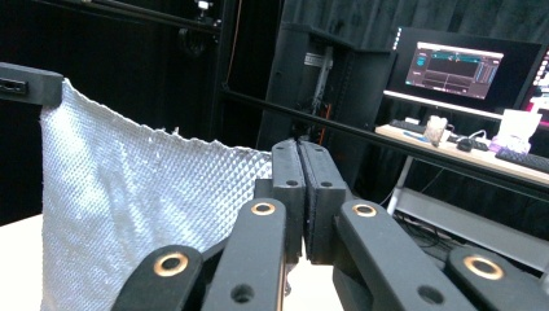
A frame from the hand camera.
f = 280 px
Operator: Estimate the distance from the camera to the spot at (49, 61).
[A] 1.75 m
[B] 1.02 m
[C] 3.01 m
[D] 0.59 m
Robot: [B] 1.02 m
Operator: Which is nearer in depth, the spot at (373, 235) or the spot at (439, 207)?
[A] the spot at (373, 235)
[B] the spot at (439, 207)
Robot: [A] the spot at (373, 235)
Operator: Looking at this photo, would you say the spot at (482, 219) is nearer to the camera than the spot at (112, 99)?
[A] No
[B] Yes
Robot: [A] No
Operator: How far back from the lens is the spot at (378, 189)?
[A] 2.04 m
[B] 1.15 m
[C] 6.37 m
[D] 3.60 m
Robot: [A] 2.04 m
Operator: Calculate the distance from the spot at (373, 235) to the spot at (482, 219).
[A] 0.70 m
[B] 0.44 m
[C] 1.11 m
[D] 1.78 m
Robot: [D] 1.78 m
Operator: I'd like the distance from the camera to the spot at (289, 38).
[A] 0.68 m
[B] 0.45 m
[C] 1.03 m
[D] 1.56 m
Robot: [D] 1.56 m
